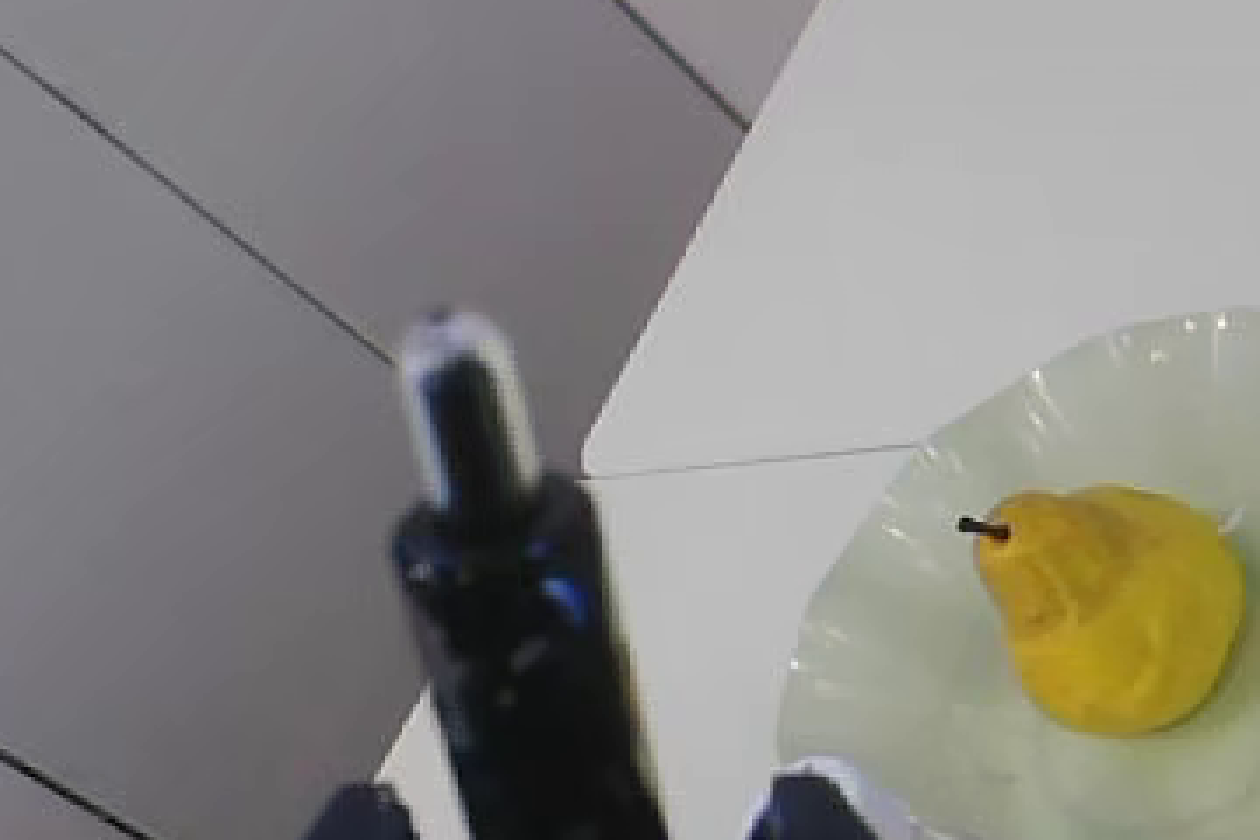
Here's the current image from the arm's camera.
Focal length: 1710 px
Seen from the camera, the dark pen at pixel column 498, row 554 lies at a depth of 9.5 cm.
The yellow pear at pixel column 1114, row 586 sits 48.9 cm from the camera.
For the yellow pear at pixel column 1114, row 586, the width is 7.0 cm.
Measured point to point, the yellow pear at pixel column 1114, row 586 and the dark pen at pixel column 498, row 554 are 42.5 cm apart.
